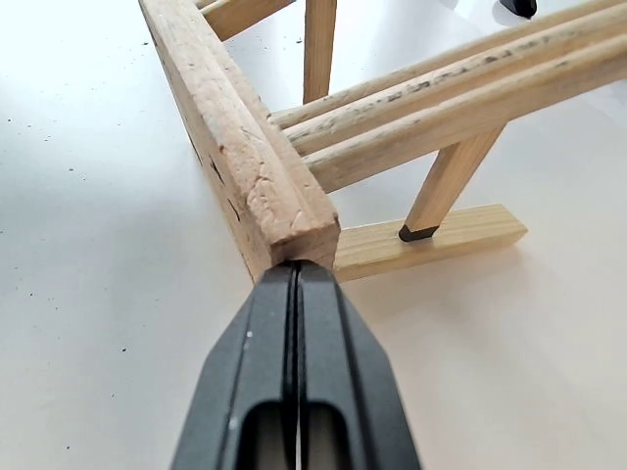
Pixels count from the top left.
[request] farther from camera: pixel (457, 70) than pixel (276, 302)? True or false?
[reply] true
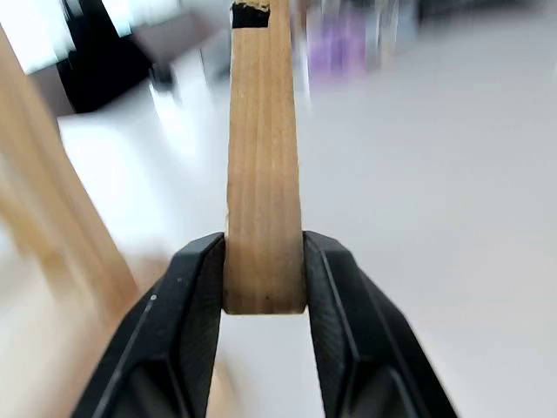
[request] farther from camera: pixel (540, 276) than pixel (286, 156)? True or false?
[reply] true
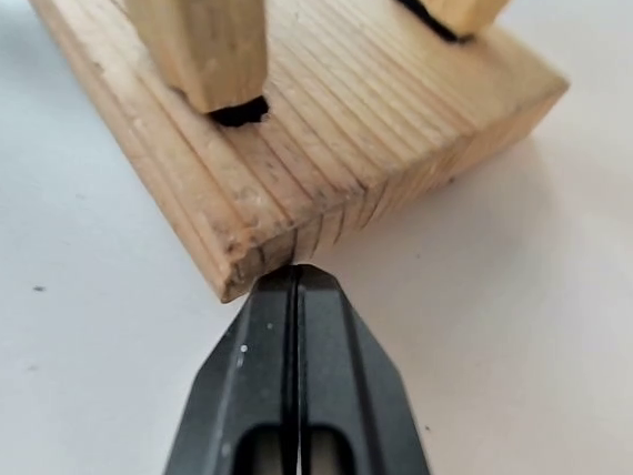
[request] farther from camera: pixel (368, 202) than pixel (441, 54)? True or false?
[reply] false
